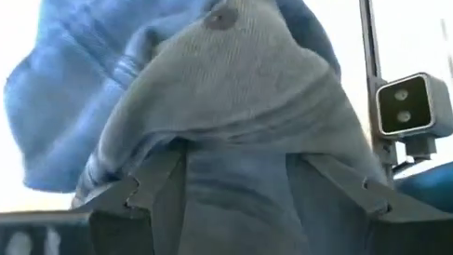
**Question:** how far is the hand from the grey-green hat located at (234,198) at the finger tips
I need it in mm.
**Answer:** 17 millimeters

